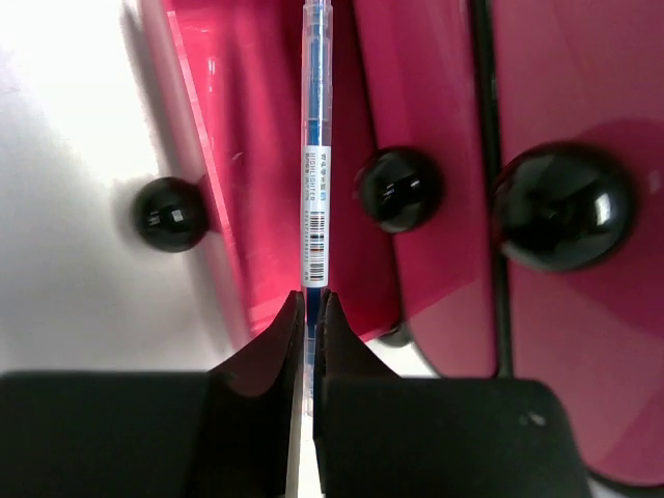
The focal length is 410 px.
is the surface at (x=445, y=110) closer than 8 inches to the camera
yes
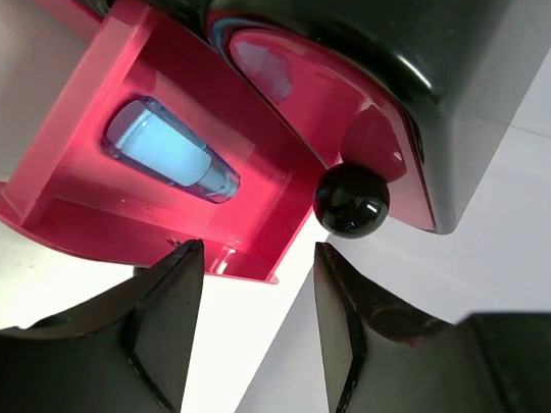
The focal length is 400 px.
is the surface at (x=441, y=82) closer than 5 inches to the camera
yes
